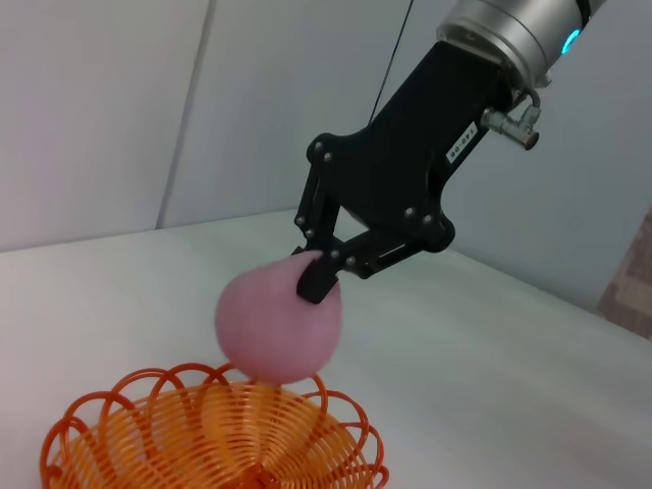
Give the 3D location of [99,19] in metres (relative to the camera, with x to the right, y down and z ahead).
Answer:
(-0.158, -0.164, 0.450)

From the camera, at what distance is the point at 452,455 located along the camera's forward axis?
0.41 meters

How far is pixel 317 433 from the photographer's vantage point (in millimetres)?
347

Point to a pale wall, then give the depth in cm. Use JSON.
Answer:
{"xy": [122, 102], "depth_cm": 50.2}

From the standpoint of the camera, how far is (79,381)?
0.36 metres

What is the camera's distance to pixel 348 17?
2.404 ft

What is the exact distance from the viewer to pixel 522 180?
83.8 cm

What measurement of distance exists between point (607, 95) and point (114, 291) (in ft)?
2.08

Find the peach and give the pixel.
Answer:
(276, 325)

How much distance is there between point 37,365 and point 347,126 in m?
0.58

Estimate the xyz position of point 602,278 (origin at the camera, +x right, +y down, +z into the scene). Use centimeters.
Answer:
(37.0, 4.1, 81.8)

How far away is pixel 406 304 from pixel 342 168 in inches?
14.88

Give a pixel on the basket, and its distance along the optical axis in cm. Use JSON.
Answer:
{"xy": [208, 434], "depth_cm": 32.5}

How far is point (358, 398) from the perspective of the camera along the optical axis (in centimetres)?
44.0

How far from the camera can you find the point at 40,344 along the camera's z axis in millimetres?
385

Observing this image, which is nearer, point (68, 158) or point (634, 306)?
point (68, 158)

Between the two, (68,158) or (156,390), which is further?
(68,158)

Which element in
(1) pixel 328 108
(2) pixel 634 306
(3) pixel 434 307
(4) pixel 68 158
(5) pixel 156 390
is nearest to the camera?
(5) pixel 156 390

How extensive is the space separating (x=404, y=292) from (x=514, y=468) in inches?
10.56

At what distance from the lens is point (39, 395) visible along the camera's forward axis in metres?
0.34
